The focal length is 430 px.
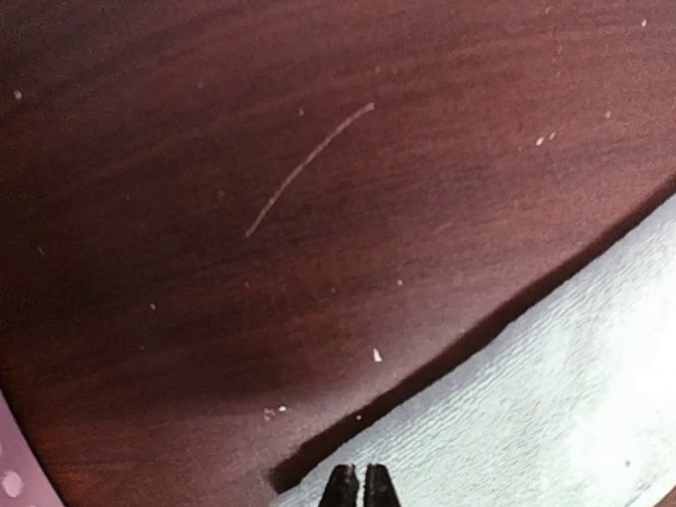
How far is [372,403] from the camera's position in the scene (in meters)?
0.133

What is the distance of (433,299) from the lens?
13.2 cm

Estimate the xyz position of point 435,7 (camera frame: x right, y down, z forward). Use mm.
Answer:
(32, -82, 126)

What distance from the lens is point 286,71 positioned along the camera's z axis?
0.407ft

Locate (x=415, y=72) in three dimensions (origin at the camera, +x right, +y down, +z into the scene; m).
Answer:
(0.024, -0.057, 0.127)

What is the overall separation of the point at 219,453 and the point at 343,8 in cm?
15.0

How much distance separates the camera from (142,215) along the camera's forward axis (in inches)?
4.86

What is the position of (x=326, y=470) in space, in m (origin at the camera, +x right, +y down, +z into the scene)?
(-0.004, 0.072, 0.131)

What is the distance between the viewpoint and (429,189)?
130 mm

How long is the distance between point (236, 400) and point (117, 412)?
0.043 meters

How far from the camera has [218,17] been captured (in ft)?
0.397

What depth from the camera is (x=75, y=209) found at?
0.398ft

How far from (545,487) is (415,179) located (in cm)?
12.6

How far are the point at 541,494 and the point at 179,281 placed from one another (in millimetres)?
153

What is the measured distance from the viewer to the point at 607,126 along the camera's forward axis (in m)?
0.133

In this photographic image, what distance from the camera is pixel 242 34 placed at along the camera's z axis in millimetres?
122

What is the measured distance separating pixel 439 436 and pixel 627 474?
9.6 centimetres

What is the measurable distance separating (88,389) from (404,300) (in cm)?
11.0
